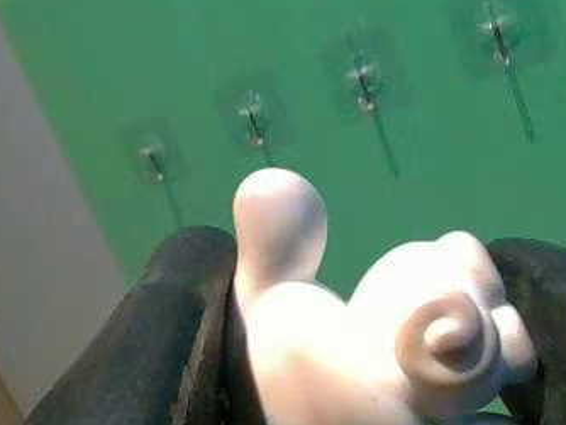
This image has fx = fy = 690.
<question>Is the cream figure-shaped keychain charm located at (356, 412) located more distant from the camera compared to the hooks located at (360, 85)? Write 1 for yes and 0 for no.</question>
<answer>0</answer>
